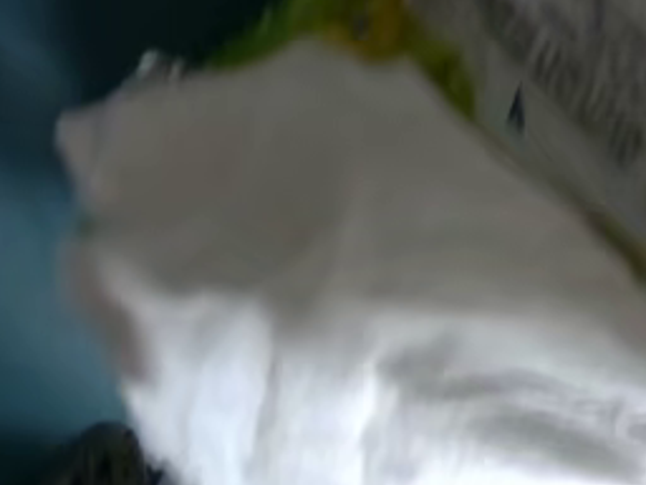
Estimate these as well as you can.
- need distance pixel column 415, row 440 to pixel column 523, row 66
Answer in centimeters.
= 4.9
- Is pixel column 637, row 112 farther from the camera than pixel column 56, row 352? Write 1 for yes and 0 for no.
= 0
- How far from the camera would you say pixel column 460, row 332 is (centimeters)?
= 9.3
- Is it the case that pixel column 523, row 66 lies farther from the camera than pixel column 415, row 440? Write 1 for yes and 0 for no.
= 0
- How far does pixel column 488, row 387 lie from the point of view of this shot (centimeters)?
= 9.9
